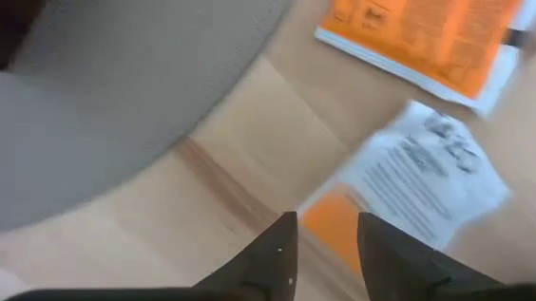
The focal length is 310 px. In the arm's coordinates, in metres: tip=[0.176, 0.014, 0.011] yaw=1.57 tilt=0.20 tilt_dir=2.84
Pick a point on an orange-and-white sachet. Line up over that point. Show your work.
Orange-and-white sachet: at (418, 180)
Going straight down, the gripper lands at: (322, 204)
Offset right in the picture ≈ 0.043 m
Offset up in the picture ≈ 0.010 m
Picture right, in the arm's axes = (cos(yaw), sin(yaw)) = (cos(1.57), sin(1.57)) = (0.001, 1.000)
Picture up, in the arm's axes = (-sin(yaw), cos(yaw)) = (-1.000, 0.001)
Move = offset right · picture right + offset up · picture up = 0.043 · (0.001, 1.000) + 0.010 · (-1.000, 0.001) = (-0.010, 0.043) m
Target = tip + move = (0.176, 0.014) + (-0.010, 0.043) = (0.166, 0.057) m
Length of the move = √((-0.010)² + 0.043²) = 0.044 m
Already lined up (within 0.02 m)? 0.044 ≥ 0.02, so no
